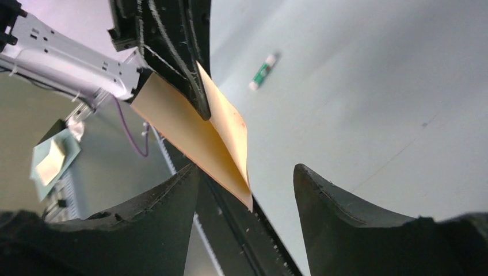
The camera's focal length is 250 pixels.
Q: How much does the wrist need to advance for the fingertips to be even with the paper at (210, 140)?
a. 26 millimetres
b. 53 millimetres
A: b
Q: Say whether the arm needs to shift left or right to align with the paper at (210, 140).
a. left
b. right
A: a
